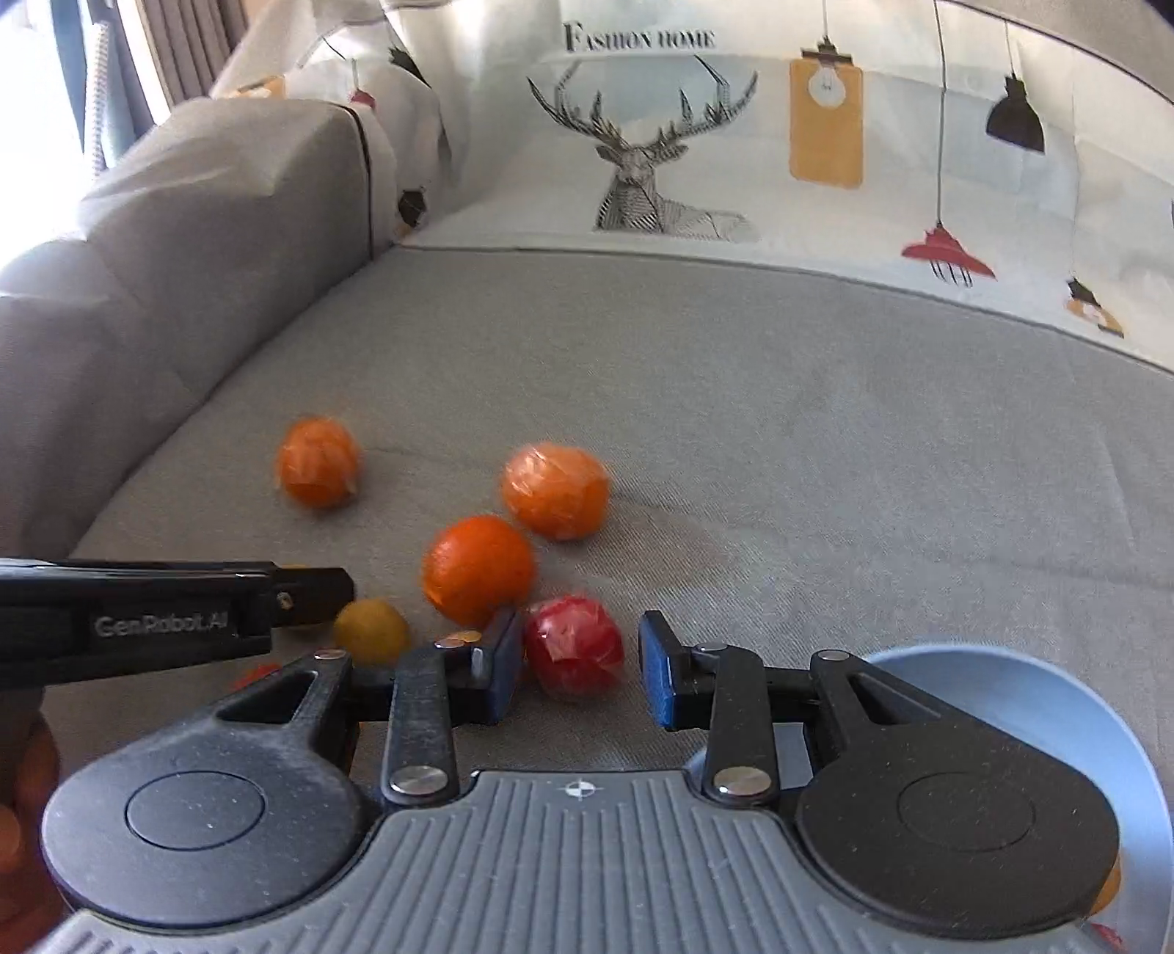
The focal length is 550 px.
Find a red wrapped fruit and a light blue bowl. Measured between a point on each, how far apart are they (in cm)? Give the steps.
Red wrapped fruit: at (574, 646), depth ≈ 13.4 cm
Light blue bowl: at (1028, 705), depth ≈ 11.9 cm
Gap in the image plane ≈ 14.4 cm
Depth gap = 13.4 − 11.9 = 1.5 cm
Straight-line distance = √(gap in the image plane² + depth gap²) = √(14.4² + 1.5²) = 14.5 cm
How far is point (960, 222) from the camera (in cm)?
32.1
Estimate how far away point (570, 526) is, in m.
0.194
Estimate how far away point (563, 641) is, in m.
0.135
